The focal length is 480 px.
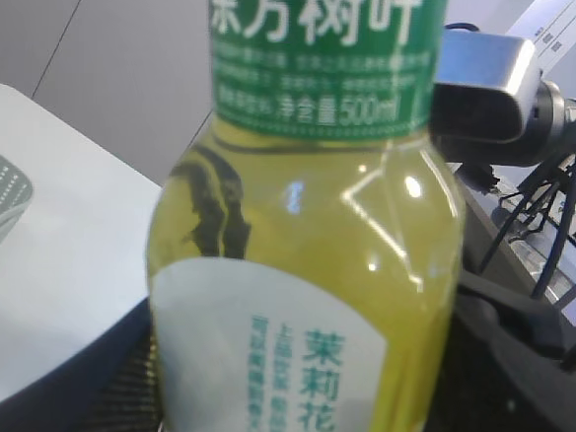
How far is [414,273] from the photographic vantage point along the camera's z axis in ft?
0.27

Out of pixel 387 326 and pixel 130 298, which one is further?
pixel 130 298

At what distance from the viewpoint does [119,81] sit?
1.15m

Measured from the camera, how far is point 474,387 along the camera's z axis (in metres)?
0.09

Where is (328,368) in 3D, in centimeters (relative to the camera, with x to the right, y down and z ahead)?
(0.7, 2.6, 8.4)

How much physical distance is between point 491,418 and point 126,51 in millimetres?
1187

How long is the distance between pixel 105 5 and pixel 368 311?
1180 mm

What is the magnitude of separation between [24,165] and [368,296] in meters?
0.61

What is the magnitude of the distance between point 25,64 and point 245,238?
126.8 cm

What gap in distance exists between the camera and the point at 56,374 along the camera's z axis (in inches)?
3.27

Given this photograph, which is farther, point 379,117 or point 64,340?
point 64,340

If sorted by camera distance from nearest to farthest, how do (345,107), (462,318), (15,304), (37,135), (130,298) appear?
(345,107), (462,318), (15,304), (130,298), (37,135)

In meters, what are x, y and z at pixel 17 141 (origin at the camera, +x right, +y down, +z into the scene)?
(-0.343, -0.095, 0.620)

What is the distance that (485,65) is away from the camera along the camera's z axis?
161 mm

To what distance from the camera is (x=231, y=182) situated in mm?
82

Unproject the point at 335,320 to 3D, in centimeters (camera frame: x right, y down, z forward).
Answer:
(0.8, 1.7, 8.0)

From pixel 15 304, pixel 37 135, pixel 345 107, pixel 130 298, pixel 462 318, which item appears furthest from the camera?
pixel 37 135

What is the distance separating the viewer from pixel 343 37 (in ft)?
0.24

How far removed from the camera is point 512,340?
9.5 cm

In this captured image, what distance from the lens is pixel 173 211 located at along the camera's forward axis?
0.289 feet

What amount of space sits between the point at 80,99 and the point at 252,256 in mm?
1234

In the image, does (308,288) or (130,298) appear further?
(130,298)

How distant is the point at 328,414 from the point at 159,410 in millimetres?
41
